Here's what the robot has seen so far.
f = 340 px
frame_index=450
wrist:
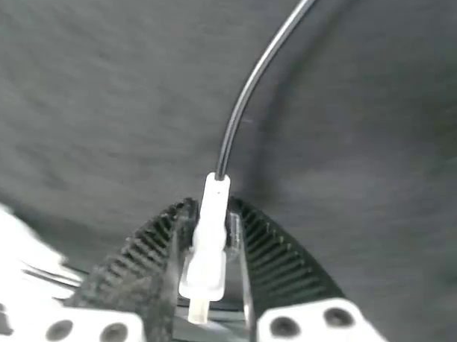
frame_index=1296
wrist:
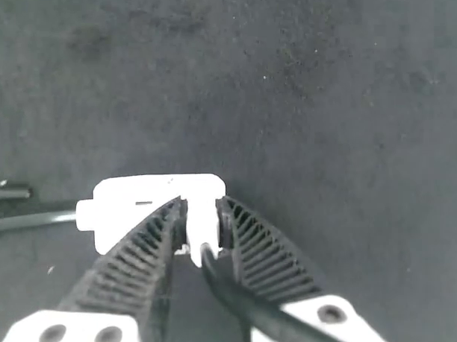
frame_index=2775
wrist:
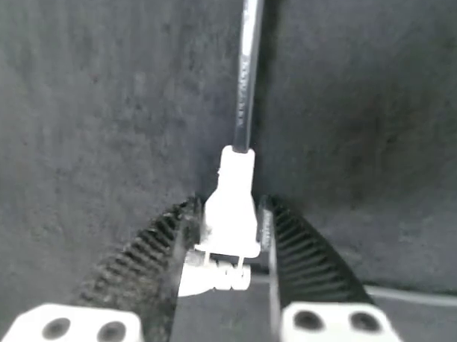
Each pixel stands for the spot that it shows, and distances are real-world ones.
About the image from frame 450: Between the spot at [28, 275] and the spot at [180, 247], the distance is 11.0 centimetres.
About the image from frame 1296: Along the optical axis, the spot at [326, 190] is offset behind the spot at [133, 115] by 2.6 centimetres.
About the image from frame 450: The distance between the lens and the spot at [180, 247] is 11.1 centimetres.
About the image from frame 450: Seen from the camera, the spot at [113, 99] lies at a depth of 12.1 centimetres.
